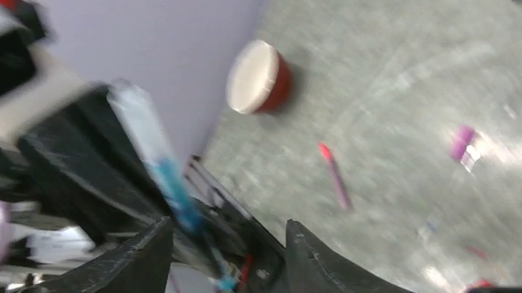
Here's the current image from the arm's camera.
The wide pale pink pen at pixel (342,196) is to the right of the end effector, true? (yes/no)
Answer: Yes
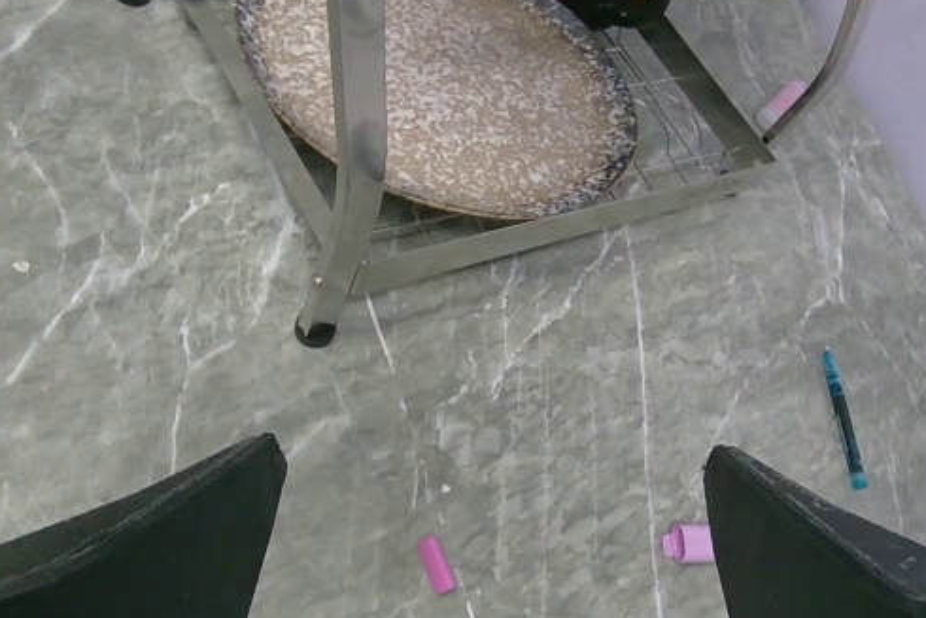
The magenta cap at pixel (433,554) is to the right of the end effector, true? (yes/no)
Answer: No
